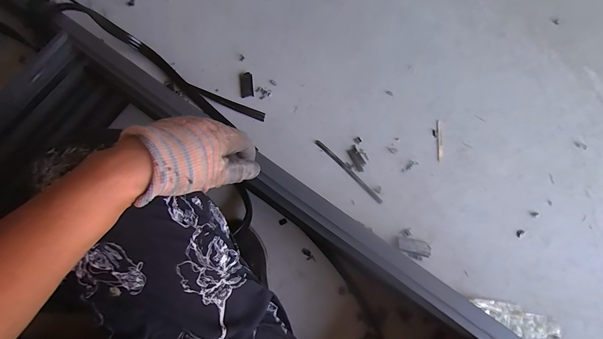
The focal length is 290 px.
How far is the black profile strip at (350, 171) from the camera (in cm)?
72.2
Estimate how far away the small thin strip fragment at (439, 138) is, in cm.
73.4
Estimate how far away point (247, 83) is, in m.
0.761
